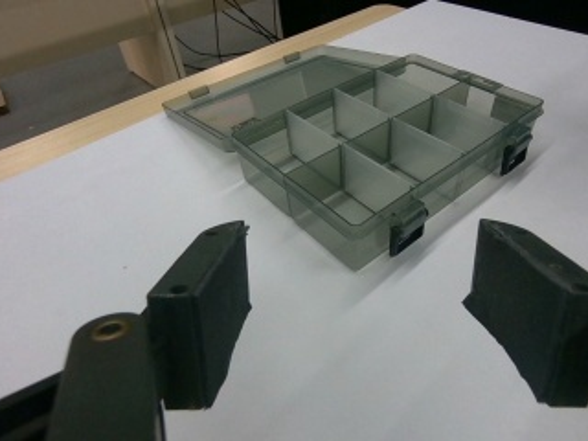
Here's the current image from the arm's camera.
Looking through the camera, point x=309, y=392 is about 7.5 inches away.
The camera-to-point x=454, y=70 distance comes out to 13.0 inches.
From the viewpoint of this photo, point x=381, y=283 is 9.1 inches away.
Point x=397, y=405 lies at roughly 7.1 inches from the camera.
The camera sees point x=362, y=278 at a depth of 9.3 inches.
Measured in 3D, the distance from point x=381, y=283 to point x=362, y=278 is 0.4 inches.
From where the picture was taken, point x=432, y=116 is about 12.2 inches away.
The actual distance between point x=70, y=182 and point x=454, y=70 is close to 13.0 inches.
